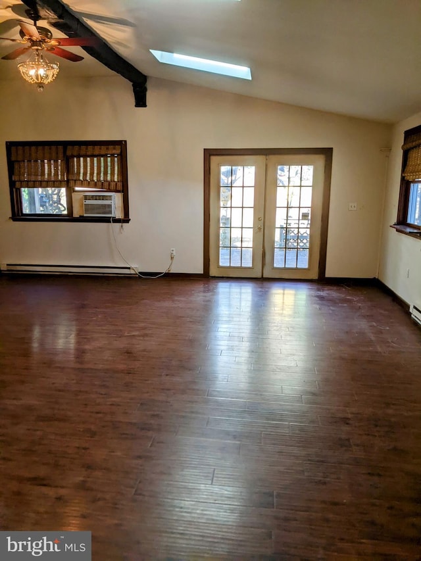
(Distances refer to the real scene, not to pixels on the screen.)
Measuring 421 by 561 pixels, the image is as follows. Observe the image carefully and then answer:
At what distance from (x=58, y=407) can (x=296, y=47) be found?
351 cm

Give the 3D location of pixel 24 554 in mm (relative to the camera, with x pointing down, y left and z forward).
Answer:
(1150, 784, 1719)

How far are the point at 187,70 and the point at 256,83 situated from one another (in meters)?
0.93

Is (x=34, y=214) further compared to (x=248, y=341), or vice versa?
(x=34, y=214)

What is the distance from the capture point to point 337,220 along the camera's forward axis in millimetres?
6258

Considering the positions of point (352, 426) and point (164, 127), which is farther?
point (164, 127)

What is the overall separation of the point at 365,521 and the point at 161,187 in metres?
5.49

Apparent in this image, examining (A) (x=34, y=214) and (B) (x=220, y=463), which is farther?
(A) (x=34, y=214)

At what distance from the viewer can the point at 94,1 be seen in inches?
135

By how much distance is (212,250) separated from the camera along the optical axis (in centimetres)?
659

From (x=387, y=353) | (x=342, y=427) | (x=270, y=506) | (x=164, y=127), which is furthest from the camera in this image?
(x=164, y=127)

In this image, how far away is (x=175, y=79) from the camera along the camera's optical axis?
235 inches

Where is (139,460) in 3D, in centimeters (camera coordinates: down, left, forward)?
(100, 39, 226)

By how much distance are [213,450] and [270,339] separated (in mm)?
1831

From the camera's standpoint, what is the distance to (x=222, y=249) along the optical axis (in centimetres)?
659

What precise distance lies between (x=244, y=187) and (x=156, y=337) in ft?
10.5

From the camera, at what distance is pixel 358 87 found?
14.4ft

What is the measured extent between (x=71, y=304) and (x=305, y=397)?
11.3ft

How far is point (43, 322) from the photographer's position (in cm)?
455

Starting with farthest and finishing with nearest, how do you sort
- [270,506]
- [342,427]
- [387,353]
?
1. [387,353]
2. [342,427]
3. [270,506]

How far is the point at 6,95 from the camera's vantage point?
6.50 meters

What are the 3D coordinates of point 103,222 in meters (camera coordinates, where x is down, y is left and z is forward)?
(-0.94, 1.74, 6.66)

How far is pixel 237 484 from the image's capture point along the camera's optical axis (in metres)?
2.08
